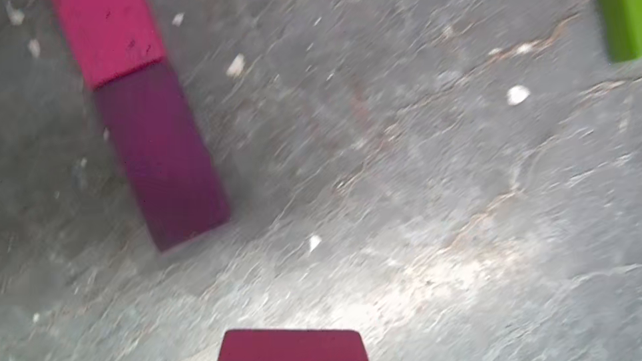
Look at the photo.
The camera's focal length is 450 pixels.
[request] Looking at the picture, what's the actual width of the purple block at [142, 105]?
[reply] 30 mm.
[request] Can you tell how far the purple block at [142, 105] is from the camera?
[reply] 162 mm.
